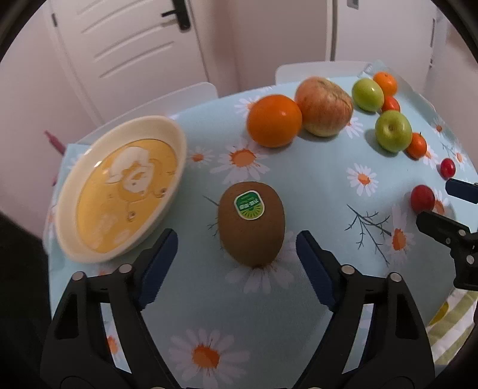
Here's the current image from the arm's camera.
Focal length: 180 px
Input: For the green sticker, is its width over 4 centimeters? (Y/N)
Output: N.
Input: Would a 3 centimeters slot accommodate the kiwi @ (x=251, y=229) widthwise? (Y/N)
Output: N.
Input: what's the real distance the kiwi @ (x=251, y=229) to the green sticker @ (x=249, y=204)
(in centimeters)
Output: 1.6
Input: Estimate depth: the kiwi @ (x=251, y=229). (in centimeters)
Output: 11.1
Input: Say the depth of the green sticker. (in centimeters)
Output: 11.9
